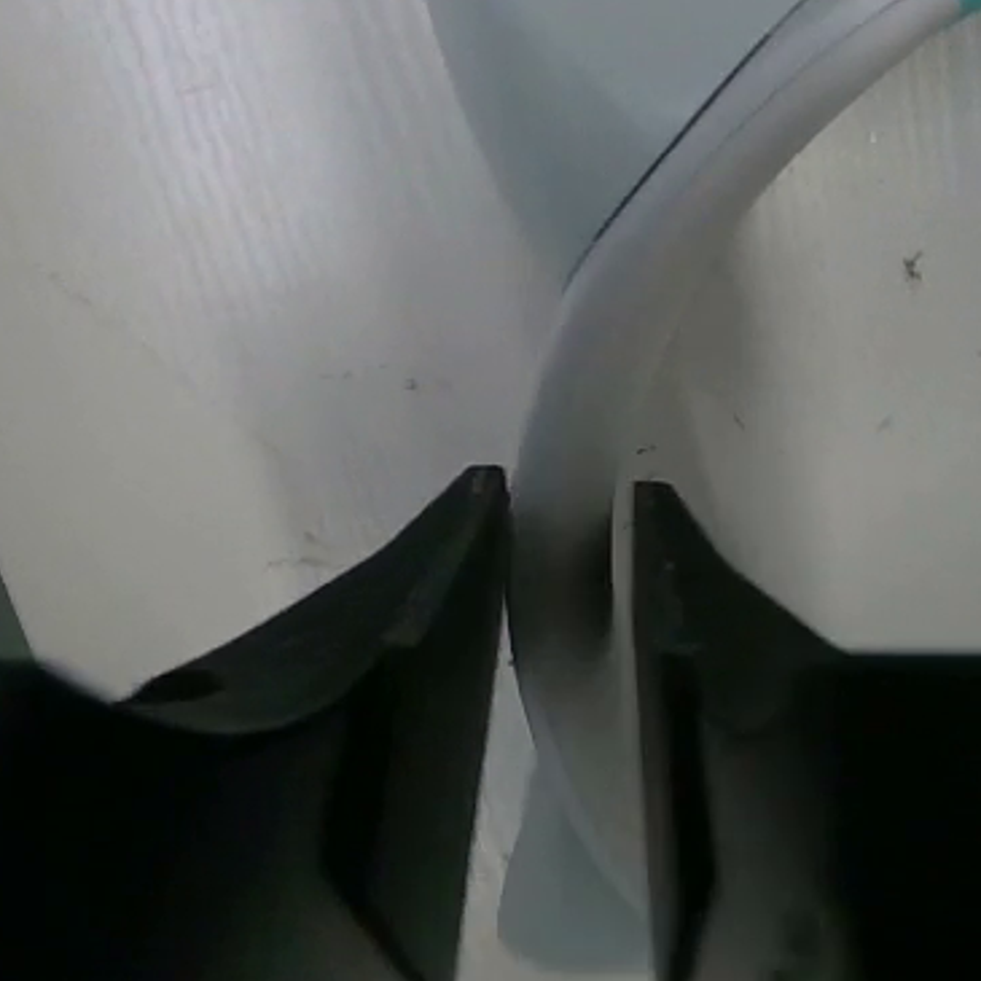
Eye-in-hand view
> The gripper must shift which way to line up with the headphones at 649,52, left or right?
Right.
